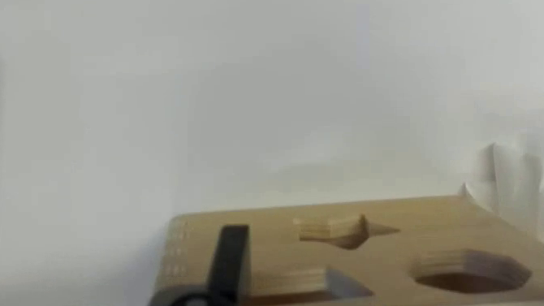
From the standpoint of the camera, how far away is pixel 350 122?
275 millimetres

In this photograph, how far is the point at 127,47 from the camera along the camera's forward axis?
0.259 metres

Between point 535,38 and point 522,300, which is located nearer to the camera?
point 522,300

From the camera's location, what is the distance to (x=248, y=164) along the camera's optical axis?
273mm

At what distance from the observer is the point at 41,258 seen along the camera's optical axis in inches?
10.62

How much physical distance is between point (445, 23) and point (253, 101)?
94 mm

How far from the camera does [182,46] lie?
261mm

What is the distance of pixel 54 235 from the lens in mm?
269

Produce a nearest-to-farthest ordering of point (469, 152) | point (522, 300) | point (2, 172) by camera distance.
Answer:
point (522, 300) → point (2, 172) → point (469, 152)

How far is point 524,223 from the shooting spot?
274 mm

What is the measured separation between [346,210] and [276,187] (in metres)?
0.034

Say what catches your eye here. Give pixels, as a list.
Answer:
- lid (389, 273)

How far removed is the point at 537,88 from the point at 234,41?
0.146m

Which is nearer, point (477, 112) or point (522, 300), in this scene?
point (522, 300)

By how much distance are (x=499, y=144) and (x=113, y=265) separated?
0.191 metres

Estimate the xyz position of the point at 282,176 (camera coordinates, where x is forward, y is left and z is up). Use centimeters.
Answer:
(27.6, -0.5, -1.1)

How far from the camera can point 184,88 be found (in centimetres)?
26.4

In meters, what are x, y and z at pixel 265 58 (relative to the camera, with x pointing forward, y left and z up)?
(0.266, 0.003, 0.042)
